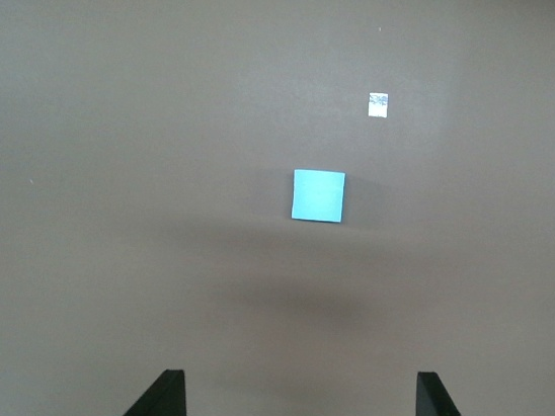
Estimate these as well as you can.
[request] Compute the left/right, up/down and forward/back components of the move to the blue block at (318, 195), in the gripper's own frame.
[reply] left by 0.1 centimeters; up by 7.7 centimeters; forward by 34.6 centimeters
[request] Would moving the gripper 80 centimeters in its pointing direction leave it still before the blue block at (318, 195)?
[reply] no
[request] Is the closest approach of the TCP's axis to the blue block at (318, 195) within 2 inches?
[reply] no
